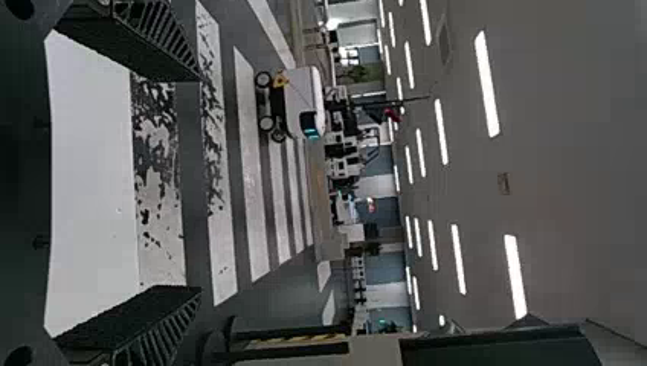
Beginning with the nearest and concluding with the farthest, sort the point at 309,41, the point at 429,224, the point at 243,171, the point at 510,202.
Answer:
the point at 243,171 < the point at 510,202 < the point at 309,41 < the point at 429,224

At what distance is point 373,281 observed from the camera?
13161mm

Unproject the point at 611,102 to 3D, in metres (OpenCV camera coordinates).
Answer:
(1.796, -0.501, 2.089)

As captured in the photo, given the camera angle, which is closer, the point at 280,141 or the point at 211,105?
the point at 211,105

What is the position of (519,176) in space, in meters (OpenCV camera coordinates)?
(1.984, -0.057, 3.426)

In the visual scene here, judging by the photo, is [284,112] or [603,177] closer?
[603,177]

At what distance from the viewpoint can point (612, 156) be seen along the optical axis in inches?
83.43

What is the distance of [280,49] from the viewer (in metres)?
5.219

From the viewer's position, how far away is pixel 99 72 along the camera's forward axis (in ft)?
1.516

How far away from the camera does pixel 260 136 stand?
3.679 metres

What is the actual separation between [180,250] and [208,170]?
0.668m

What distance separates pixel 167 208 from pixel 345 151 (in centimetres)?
769.8

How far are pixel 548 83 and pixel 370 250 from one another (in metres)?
11.124

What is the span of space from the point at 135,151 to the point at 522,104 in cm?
330.4

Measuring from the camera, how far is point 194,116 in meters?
2.249

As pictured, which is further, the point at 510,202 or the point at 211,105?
the point at 510,202

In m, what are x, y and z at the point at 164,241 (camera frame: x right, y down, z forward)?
(-0.881, 0.322, 1.765)

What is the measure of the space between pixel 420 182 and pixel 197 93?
7.458 meters

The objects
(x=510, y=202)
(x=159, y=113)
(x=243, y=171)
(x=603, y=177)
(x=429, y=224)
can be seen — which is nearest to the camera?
(x=159, y=113)

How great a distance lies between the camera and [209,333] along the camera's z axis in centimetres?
212.4

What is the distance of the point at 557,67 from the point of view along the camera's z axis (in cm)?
258.5

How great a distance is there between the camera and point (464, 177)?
5253mm

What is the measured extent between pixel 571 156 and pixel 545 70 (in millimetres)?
770
